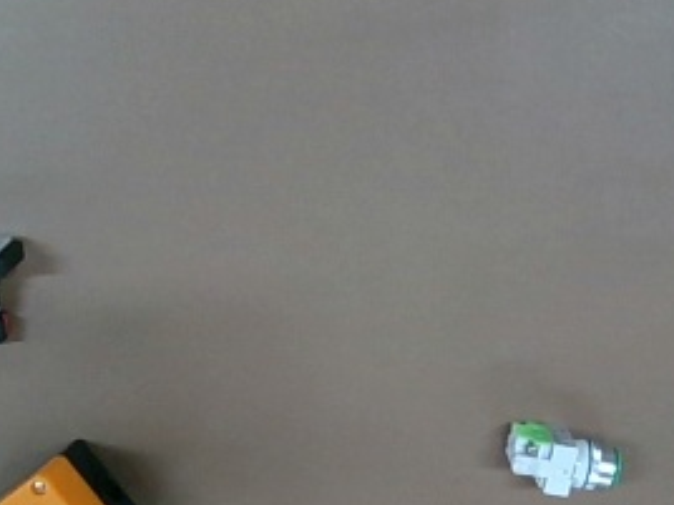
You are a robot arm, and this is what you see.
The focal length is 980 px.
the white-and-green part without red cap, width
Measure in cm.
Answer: Best guess: 3.6cm.
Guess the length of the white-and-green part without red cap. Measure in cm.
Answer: 6.9cm, roughly.
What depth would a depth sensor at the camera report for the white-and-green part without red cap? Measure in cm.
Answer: About 55.7cm.
